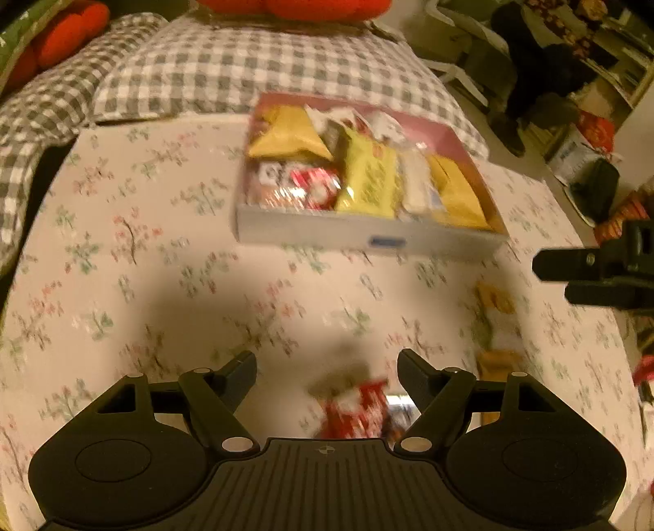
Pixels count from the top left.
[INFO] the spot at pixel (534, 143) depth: 55.7 inches
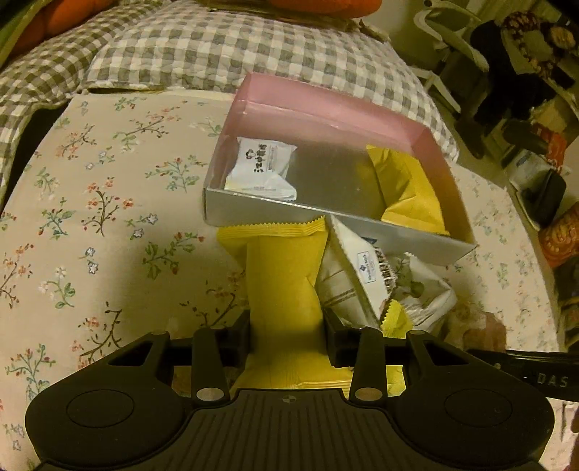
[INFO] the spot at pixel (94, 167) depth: 7.9 inches
